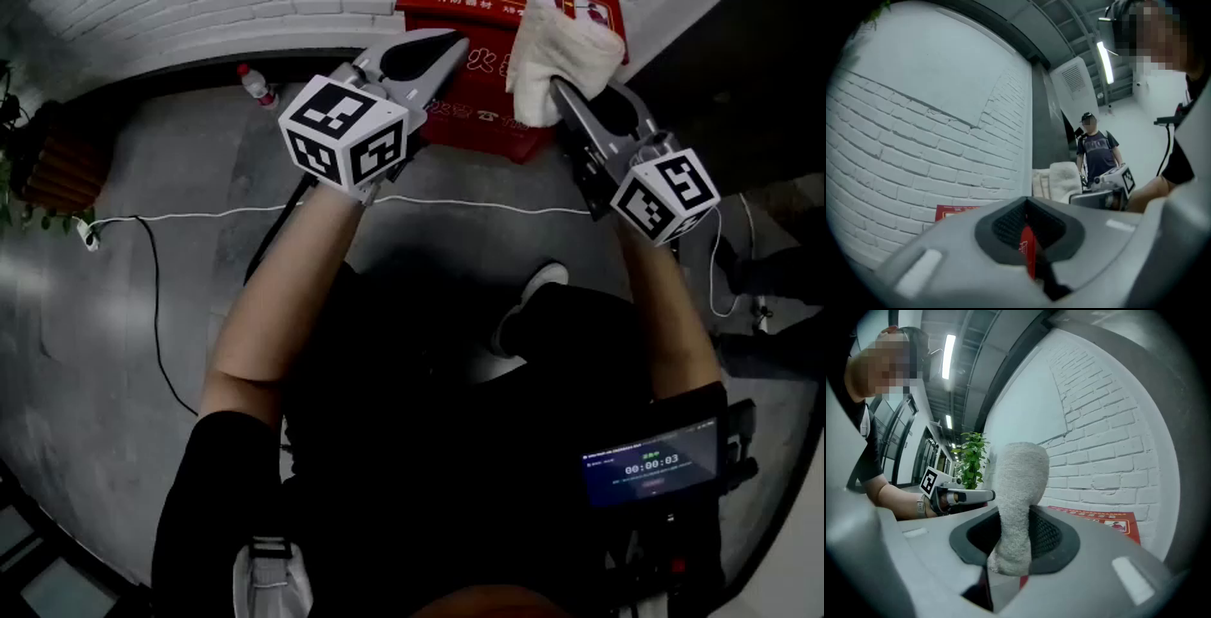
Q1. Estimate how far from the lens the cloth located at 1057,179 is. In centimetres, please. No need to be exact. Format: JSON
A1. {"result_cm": 16}

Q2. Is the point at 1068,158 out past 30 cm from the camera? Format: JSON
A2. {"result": true}

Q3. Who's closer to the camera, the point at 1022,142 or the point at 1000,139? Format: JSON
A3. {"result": "point at 1000,139"}

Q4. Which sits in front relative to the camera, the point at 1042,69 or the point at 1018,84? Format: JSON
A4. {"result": "point at 1018,84"}

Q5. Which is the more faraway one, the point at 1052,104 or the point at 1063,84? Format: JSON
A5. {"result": "point at 1063,84"}

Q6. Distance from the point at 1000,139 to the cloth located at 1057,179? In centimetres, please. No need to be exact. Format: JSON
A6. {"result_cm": 50}

